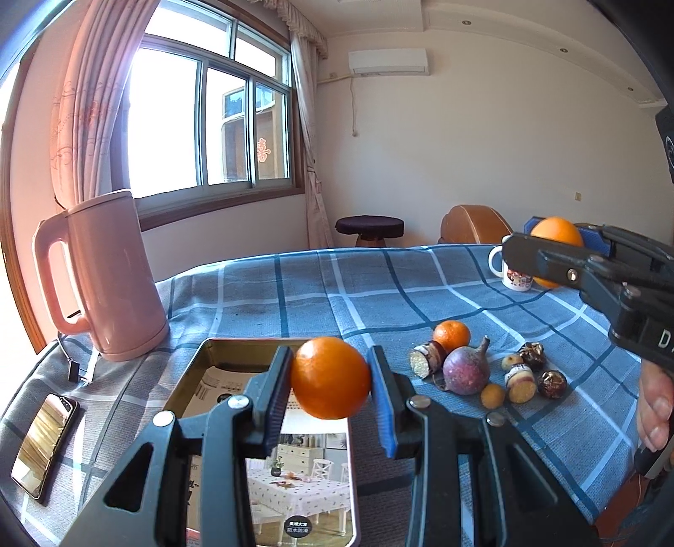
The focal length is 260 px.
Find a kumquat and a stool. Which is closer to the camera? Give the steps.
Kumquat: pixel (493, 396), depth ≈ 19.5 cm
Stool: pixel (370, 229), depth ≈ 206.3 cm
Compare the depths: 19.5 < 206.3
Closer to the camera: kumquat
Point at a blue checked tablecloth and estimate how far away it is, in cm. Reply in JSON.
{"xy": [337, 286], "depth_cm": 44.7}
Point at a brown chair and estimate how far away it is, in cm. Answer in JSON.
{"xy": [476, 225], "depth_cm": 125.9}
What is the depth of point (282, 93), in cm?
182.6
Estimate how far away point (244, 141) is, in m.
1.610
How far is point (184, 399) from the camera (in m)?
0.197
